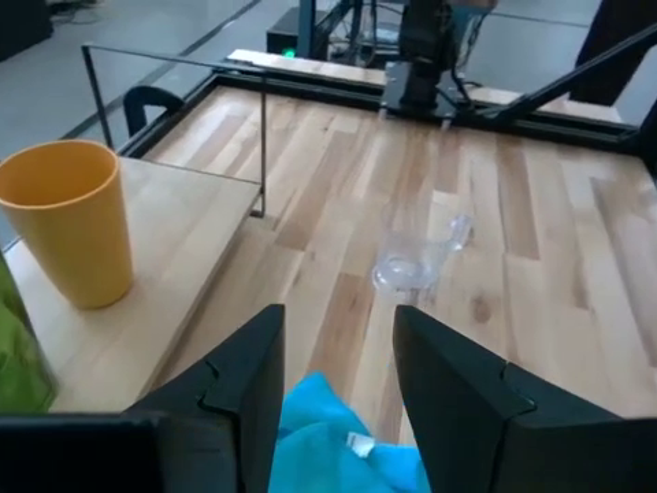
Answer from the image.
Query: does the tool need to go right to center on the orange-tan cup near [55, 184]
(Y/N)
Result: N
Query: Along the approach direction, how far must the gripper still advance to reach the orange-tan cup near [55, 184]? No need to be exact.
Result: 25 centimeters
